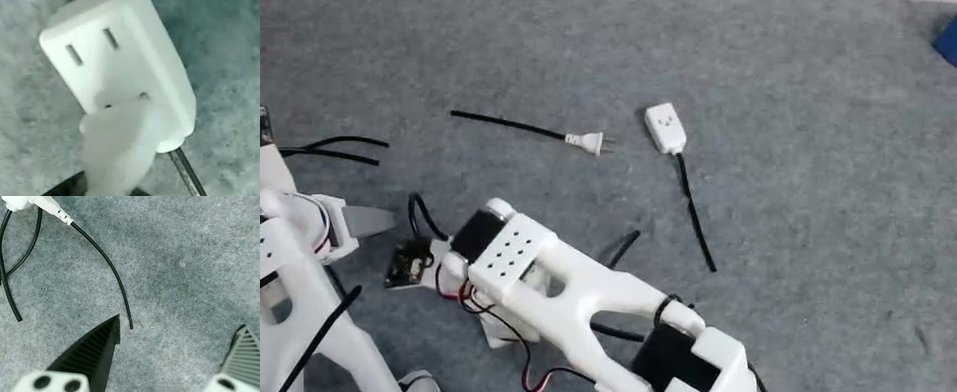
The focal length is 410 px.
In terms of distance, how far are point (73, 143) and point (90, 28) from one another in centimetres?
5.7

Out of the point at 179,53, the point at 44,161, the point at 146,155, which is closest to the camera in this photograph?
the point at 146,155

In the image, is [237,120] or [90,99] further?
[237,120]

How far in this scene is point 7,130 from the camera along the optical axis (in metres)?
0.153

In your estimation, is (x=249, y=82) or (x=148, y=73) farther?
(x=249, y=82)

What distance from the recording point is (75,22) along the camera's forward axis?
111 mm

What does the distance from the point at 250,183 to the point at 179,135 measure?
0.050 metres

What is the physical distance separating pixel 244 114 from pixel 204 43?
3.1 cm

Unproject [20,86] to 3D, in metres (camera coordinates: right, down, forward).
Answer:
(-0.038, -0.004, 0.142)

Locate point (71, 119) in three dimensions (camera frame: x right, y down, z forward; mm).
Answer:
(-21, 8, 148)

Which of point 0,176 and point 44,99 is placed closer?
point 44,99

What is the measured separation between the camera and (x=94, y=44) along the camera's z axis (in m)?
0.112

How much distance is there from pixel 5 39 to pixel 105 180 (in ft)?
0.191

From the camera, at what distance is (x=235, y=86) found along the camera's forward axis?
5.33 inches

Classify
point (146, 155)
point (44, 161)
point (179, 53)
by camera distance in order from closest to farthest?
point (146, 155) → point (179, 53) → point (44, 161)

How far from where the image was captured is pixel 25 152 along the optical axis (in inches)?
6.22

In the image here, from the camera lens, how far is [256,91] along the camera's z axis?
0.445 ft

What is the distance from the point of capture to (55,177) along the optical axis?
0.537ft

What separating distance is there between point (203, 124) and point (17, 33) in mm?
70

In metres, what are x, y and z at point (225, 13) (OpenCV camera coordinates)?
(0.029, -0.025, 0.122)

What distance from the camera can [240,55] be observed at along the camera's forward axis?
0.129m

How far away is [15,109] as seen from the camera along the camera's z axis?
0.147 meters

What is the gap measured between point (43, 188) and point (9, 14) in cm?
7.4
